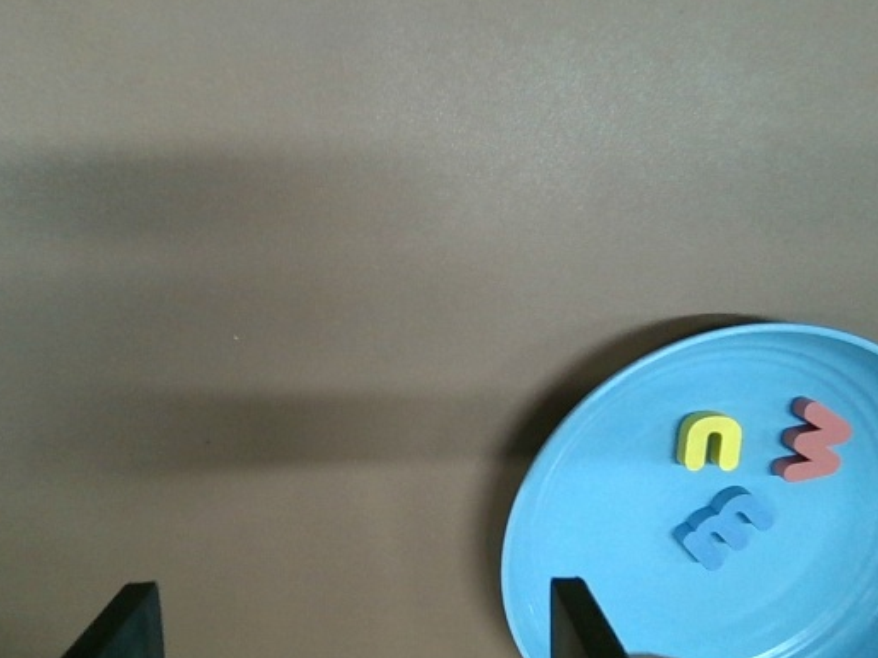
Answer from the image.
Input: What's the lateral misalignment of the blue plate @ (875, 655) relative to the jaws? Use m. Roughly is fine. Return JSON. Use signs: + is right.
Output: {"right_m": 0.22}
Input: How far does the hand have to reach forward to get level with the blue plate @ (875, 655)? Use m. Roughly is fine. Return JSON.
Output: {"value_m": 0.11}
